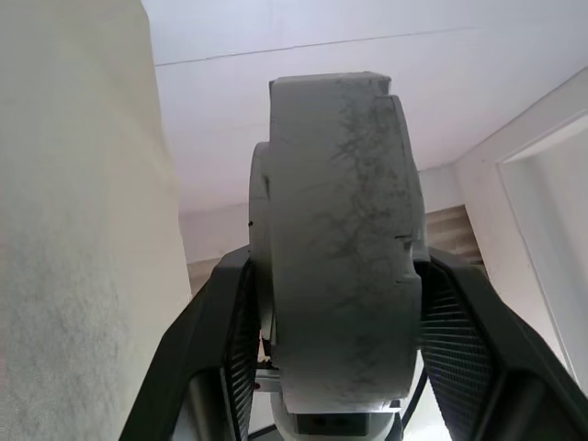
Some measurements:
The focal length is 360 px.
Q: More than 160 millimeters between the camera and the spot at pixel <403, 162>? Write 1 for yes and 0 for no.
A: 0
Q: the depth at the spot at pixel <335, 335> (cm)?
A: Roughly 7.6 centimeters.
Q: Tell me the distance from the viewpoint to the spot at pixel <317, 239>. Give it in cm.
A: That's 7.6 centimeters.
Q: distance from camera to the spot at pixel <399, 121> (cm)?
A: That's 8.9 centimeters.
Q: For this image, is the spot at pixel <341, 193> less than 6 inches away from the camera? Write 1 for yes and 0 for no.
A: 1
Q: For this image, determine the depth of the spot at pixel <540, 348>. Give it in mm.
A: Around 66 millimeters.
